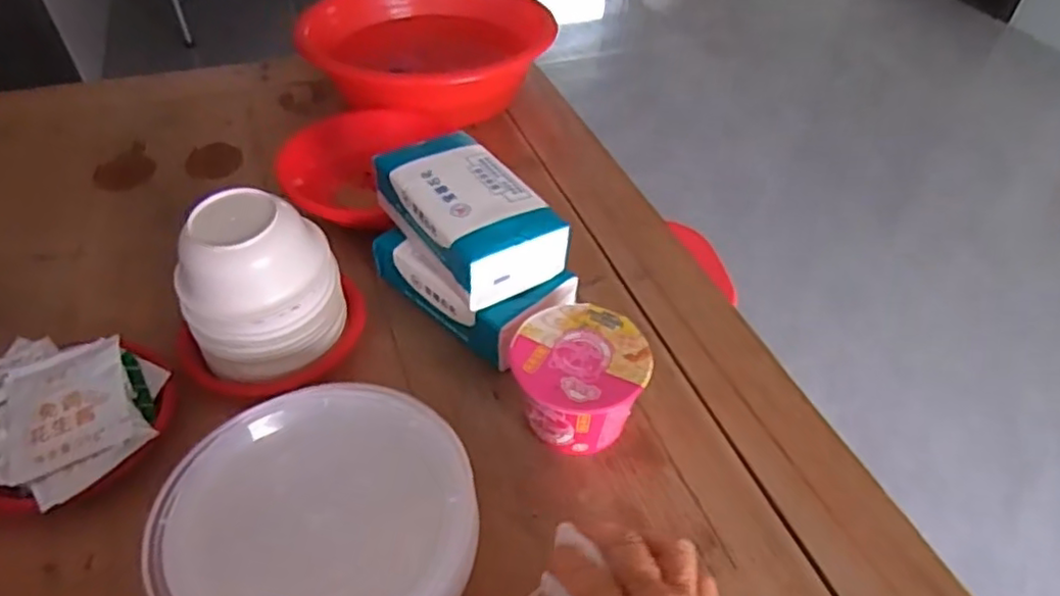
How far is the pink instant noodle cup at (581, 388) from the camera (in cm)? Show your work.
Edge pixels: (580, 303), (580, 454)
Real size: about 11.2 cm
Size in pixels = 454 - 303 = 151 px
Focal length: about 680 px
Depth = focal length * real size / size in pixels = 680 * 11.2 / 151 = 50.4 cm
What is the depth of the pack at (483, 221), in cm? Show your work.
Edge pixels: (411, 145), (534, 287)
Real size: about 15.4 cm
Size in pixels = sqrt((534 - 411)^2 + (287 - 145)^2) = 188 px
Depth = focal length * real size / size in pixels = 680 * 15.4 / 188 = 55.7 cm
